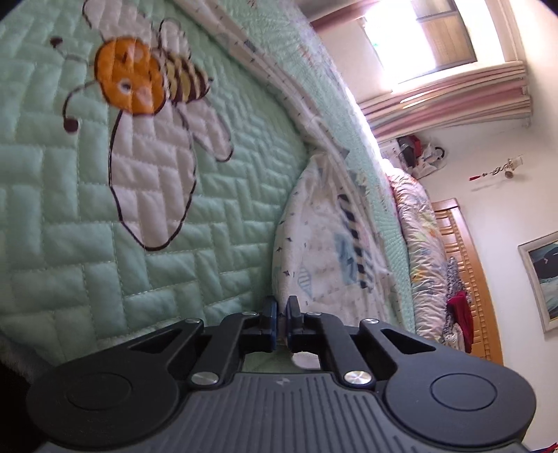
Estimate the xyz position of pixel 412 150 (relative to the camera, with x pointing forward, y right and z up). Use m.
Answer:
(2.308, 1.327, 0.914)

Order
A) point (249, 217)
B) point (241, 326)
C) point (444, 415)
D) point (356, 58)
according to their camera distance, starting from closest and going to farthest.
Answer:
point (444, 415)
point (241, 326)
point (249, 217)
point (356, 58)

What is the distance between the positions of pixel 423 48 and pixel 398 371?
350.7 centimetres

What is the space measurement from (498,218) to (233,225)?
2.477 metres

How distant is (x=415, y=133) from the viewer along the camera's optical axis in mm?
2347

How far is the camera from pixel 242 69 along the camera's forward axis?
0.236m

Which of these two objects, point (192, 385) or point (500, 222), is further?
point (500, 222)

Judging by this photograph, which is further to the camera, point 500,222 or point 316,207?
point 500,222

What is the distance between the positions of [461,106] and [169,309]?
300.5 cm

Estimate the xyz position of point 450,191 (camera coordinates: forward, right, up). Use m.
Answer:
(2.161, 1.657, 0.483)

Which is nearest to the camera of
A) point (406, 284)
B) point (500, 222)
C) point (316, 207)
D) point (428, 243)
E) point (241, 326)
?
point (241, 326)

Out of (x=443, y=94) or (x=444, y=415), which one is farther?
(x=443, y=94)

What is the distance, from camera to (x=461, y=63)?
214.0cm

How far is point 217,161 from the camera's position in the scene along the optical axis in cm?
16.2

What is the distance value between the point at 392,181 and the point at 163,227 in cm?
183.7

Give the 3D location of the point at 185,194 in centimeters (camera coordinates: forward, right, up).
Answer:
(13.1, -5.2, 2.4)

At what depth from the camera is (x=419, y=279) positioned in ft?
3.764

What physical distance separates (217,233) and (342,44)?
8.458 feet

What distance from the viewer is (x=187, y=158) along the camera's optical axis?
5.42 inches

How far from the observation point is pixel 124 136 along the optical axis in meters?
0.099

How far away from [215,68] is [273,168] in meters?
0.110

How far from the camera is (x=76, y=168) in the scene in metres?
0.076

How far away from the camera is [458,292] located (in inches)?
42.21
